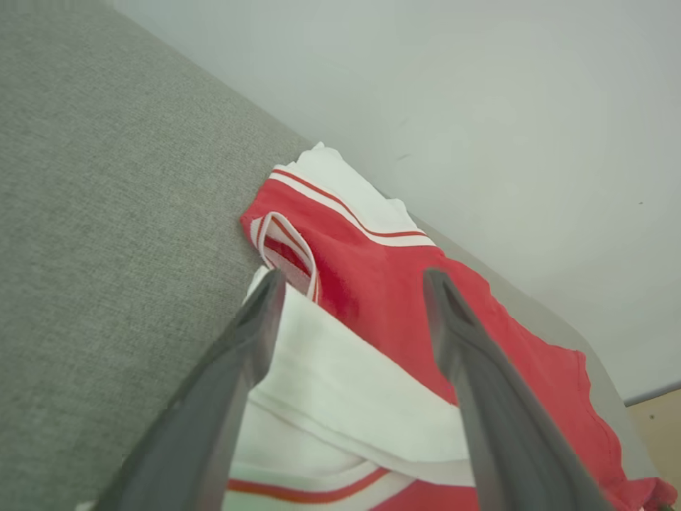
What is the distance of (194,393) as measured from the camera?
0.213 ft

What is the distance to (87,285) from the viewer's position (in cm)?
12.5

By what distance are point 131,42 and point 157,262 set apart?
188mm

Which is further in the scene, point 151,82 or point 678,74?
point 678,74

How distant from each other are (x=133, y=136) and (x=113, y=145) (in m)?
0.015

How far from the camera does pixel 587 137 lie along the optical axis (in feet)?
1.557

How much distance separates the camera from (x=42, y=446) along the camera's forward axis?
3.70 inches

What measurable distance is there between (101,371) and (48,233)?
0.186 ft

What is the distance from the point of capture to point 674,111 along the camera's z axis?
17.32 inches

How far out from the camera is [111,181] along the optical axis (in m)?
0.155

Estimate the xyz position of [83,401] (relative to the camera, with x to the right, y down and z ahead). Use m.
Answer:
(-0.082, 0.046, 0.106)

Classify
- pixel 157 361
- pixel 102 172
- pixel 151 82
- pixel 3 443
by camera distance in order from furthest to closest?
pixel 151 82, pixel 102 172, pixel 157 361, pixel 3 443

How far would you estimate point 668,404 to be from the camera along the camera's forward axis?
96.5 cm

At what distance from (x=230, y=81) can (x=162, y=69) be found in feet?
0.717

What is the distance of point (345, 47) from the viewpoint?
0.413 meters

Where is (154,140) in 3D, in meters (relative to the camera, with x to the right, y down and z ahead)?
(-0.101, -0.063, 0.189)

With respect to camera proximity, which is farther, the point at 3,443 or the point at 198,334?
the point at 198,334

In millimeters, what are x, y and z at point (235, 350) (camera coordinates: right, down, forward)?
(-23, 21, 75)

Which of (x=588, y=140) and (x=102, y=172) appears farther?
(x=588, y=140)

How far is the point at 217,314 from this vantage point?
0.151 meters

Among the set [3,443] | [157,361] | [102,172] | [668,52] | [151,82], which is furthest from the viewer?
[668,52]

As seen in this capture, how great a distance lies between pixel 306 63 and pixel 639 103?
1.458ft

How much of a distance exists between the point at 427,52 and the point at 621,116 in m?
0.289
